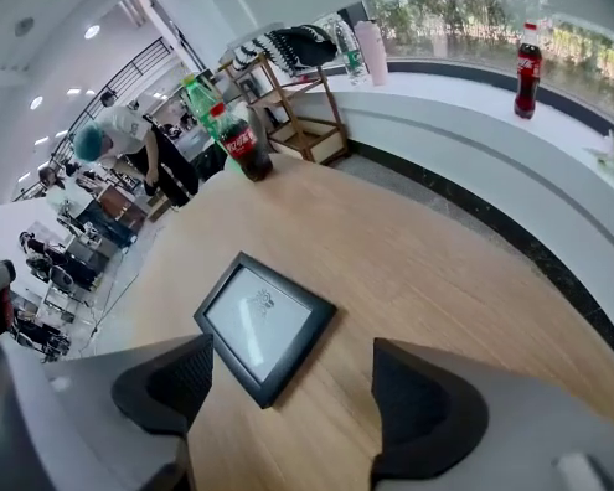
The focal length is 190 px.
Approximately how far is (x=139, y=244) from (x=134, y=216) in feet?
2.286

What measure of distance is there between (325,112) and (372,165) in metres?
0.452

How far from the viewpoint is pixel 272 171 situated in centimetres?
37.4

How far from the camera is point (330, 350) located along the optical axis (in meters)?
0.155

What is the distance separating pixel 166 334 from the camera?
24.2cm

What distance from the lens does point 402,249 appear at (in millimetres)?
181

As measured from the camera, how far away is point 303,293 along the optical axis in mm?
190

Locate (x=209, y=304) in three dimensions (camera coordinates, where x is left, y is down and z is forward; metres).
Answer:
(0.132, 0.080, 0.229)

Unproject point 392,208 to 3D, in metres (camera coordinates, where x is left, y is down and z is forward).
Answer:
(-0.101, -0.043, 0.212)

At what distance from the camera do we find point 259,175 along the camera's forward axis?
14.18 inches

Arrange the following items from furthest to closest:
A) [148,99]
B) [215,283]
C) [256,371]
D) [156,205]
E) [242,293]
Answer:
[148,99]
[156,205]
[215,283]
[242,293]
[256,371]

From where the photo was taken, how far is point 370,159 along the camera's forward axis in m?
1.009

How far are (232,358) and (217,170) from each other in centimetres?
146.8

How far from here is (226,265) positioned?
0.270 m

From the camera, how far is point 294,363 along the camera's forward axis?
0.153 metres

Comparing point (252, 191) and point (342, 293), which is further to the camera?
point (252, 191)

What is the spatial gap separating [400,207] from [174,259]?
0.427m

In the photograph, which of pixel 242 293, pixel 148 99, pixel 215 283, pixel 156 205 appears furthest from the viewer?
pixel 148 99

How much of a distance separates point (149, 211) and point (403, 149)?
3.033 meters

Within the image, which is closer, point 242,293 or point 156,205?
point 242,293

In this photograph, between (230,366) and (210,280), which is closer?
(230,366)

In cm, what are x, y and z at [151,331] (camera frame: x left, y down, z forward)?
(28.0, 15.7, 25.9)

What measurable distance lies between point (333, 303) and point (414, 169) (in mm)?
843
